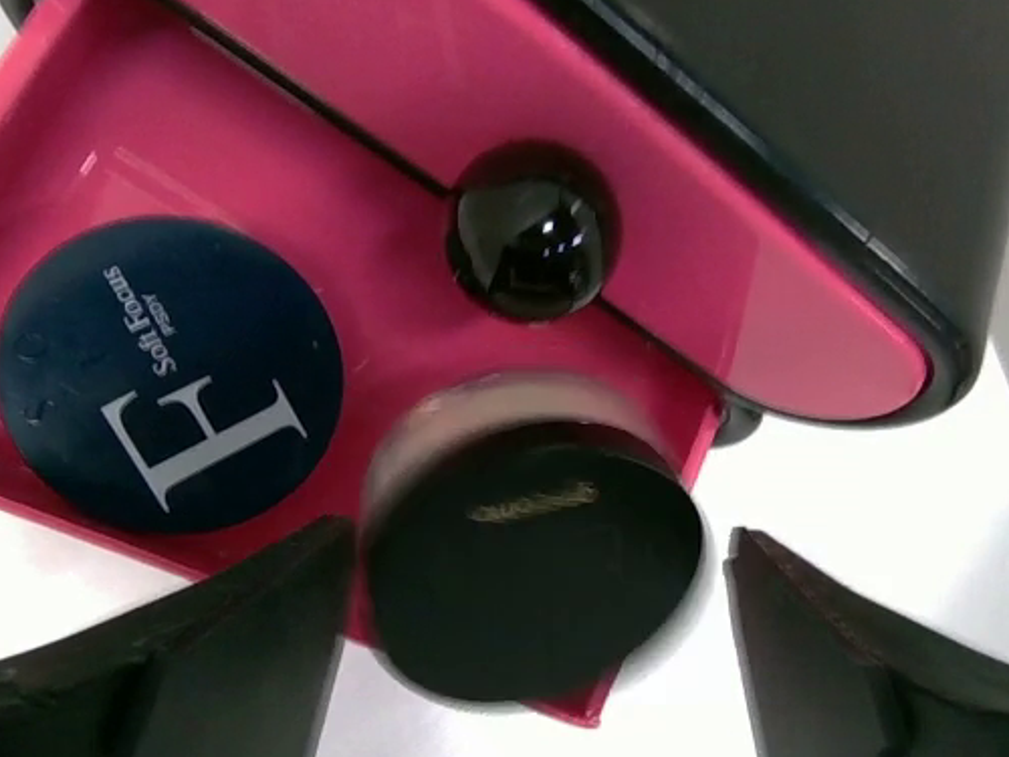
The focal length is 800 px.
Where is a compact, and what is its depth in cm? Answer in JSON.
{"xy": [168, 356], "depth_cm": 15.3}
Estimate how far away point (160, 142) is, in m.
0.17
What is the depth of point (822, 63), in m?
0.13
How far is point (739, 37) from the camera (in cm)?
12.0
